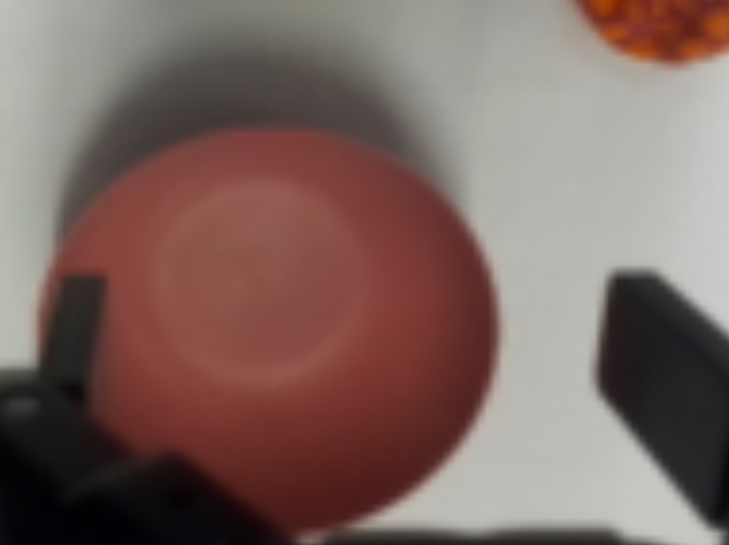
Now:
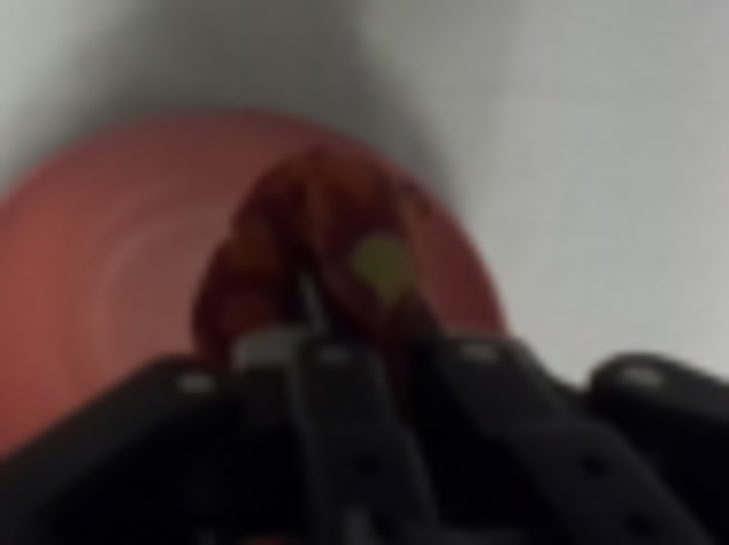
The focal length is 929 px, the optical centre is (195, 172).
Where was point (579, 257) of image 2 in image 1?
[564, 220]
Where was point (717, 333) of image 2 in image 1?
[679, 278]
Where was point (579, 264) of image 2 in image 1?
[564, 226]
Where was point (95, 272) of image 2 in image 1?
[164, 245]
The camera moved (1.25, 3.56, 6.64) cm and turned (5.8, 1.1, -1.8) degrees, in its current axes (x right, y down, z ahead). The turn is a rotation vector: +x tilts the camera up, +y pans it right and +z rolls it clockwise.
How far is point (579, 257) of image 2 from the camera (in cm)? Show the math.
Match in image 1: (564, 220)
Lens distortion: small
Corrected for the turn = (564, 220) rotated by (-5.8, -1.1, 1.8) degrees = (544, 326)
Shift in y = 326 − 257 = 69 px
Pixels from centre = 326 − 172 = 154 px
Depth = (focal length × move down − pixels from centre × move ahead) / shift = (929 × 3.56 − 154 × 6.64) / 69 = (3307.24 − 1022.56) / 69 = 2284.68 / 69 = 33.1 cm
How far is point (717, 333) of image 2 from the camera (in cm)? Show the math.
Match in image 1: (679, 278)
Lens distortion: small
Corrected for the turn = (679, 278) rotated by (-5.8, -1.1, 1.8) degrees = (660, 388)
Shift in x = 660 − 717 = -57 px
Pixels from centre = 660 − 195 = 465 px
Depth = (focal length × move right − pixels from centre × move ahead) / shift = (929 × 1.25 − 465 × 6.64) / (-57) = (1161.25 − 3087.6) / (-57) = -1926.35 / (-57) = 33.8 cm
